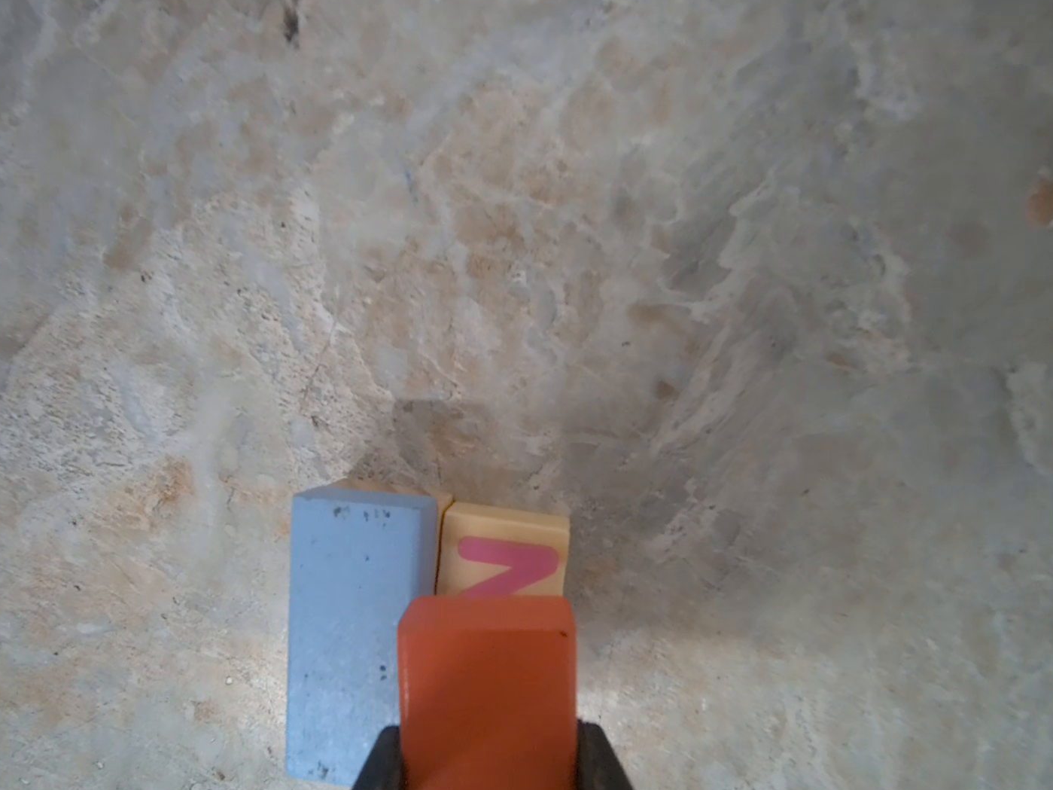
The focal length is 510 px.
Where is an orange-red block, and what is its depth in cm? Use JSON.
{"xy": [486, 652], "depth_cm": 8.2}
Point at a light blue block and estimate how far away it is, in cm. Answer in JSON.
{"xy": [366, 536], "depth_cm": 10.7}
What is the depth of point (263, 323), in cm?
13.4
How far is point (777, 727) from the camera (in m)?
0.130
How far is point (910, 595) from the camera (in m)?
0.123
